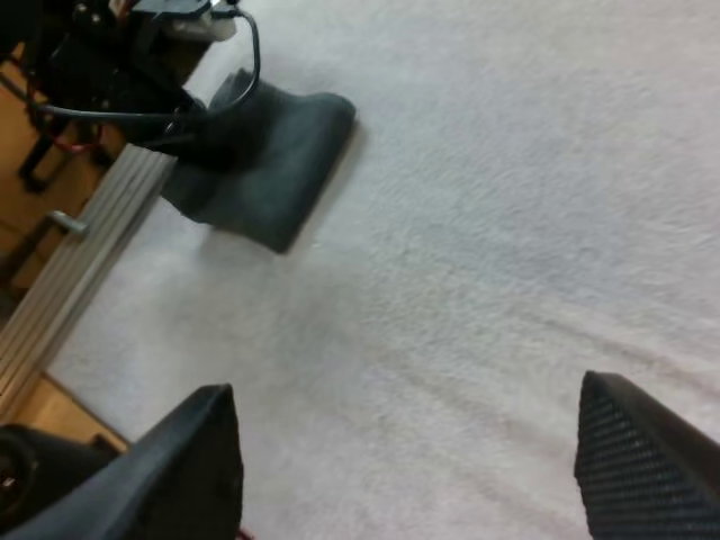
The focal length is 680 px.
Which of the two, pixel (387, 99) or pixel (498, 344), is further from the camera? Answer in a sentence.
Out of pixel (387, 99) and pixel (498, 344), the one further from the camera is pixel (387, 99).
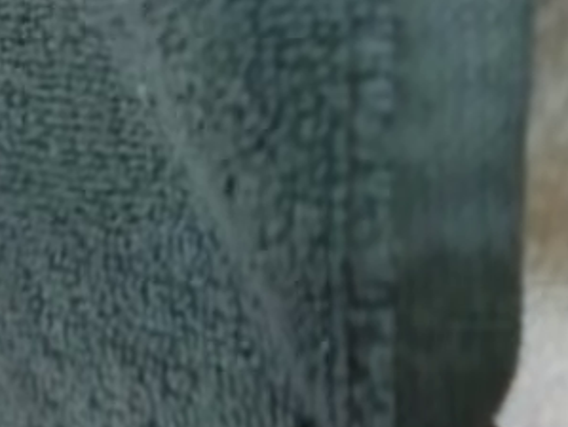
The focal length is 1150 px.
Which of the two, pixel (532, 399) or pixel (244, 74), is further from the camera? Answer in a sentence.
Out of pixel (532, 399) and pixel (244, 74), the one further from the camera is pixel (532, 399).
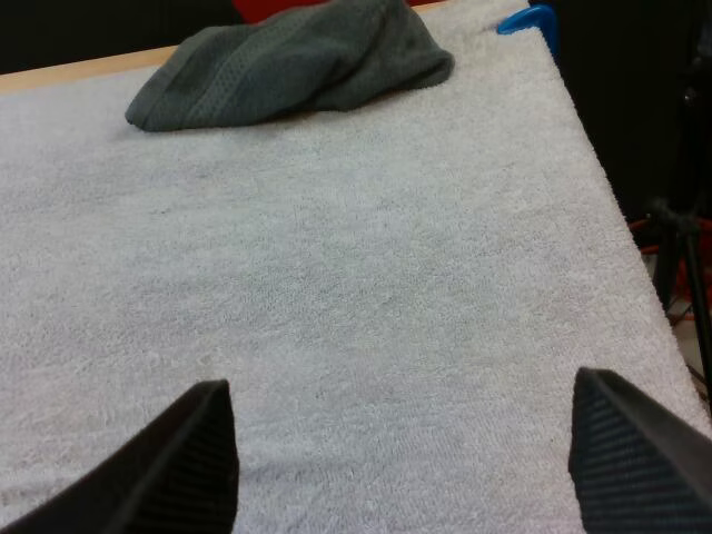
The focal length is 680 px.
Which of the two, pixel (280, 148) or pixel (604, 128), is further from the camera? Answer in a sentence.
Out of pixel (280, 148) and pixel (604, 128), the one further from the camera is pixel (604, 128).
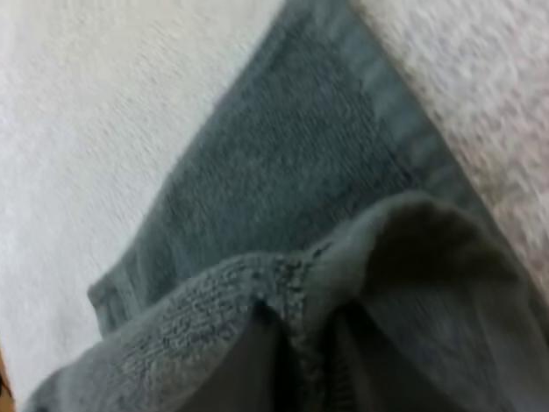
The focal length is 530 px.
Which of the two, pixel (432, 162) or pixel (531, 256), is further from the camera? Answer in a sentence.
Out of pixel (432, 162) and pixel (531, 256), the one further from the camera is pixel (531, 256).
